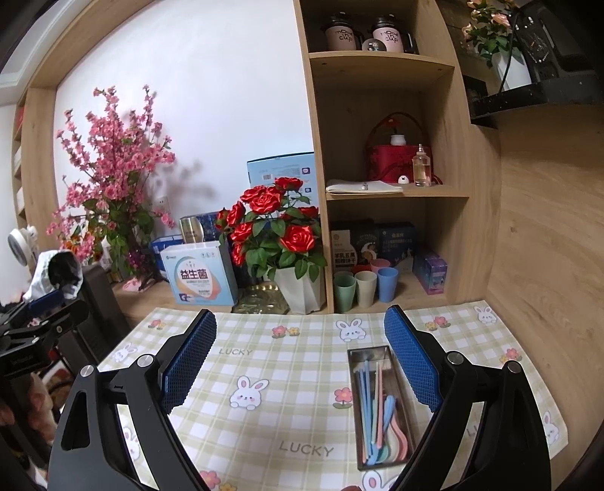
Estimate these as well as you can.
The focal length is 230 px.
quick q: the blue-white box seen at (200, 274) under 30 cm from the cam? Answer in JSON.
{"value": false}
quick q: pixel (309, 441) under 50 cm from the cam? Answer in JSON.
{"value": true}
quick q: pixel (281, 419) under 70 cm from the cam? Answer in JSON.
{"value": true}
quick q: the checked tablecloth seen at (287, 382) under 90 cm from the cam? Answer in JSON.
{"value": true}
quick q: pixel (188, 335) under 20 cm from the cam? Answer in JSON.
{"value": true}
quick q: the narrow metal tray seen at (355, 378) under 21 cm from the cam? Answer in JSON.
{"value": false}
